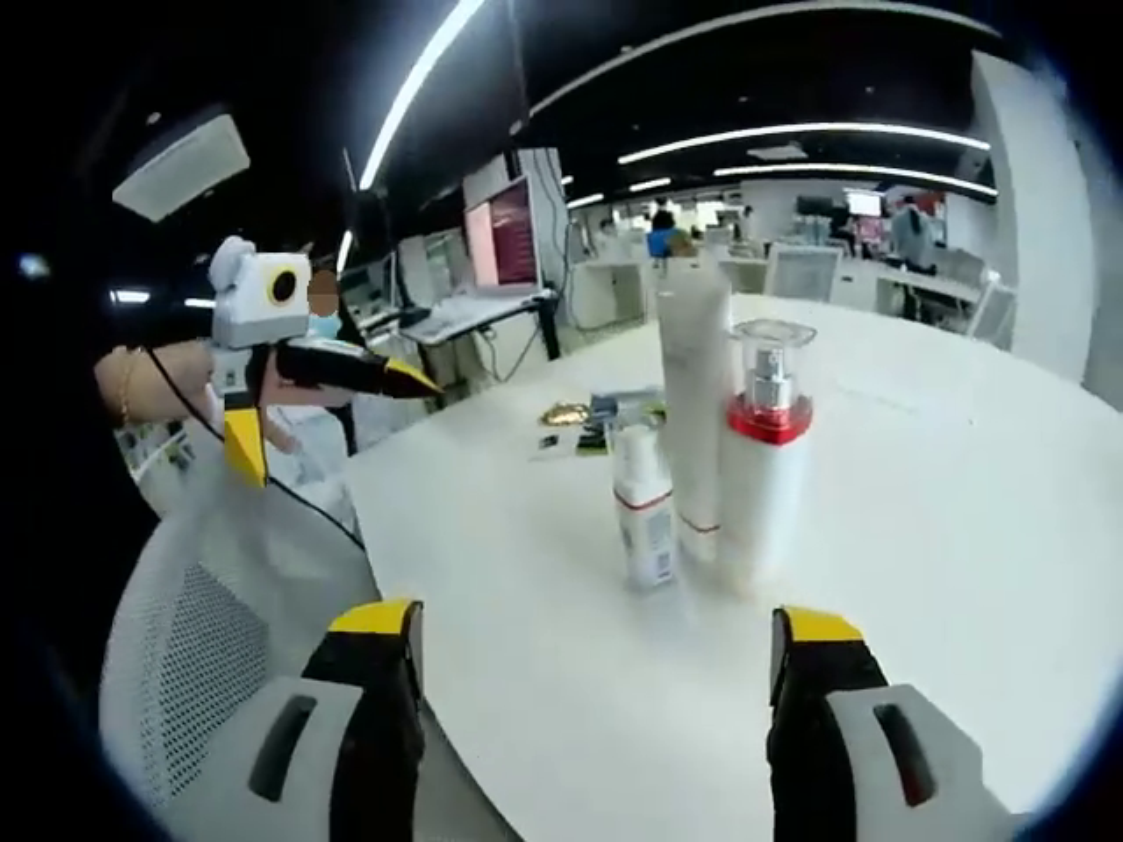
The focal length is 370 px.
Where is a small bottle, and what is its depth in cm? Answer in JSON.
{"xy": [641, 478], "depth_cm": 18.5}
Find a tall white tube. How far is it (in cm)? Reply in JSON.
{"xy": [692, 290], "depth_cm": 17.0}
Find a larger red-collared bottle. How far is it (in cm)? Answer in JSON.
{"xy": [769, 411], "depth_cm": 15.3}
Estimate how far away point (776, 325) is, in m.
0.15
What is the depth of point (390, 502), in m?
0.38
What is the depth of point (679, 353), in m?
0.19
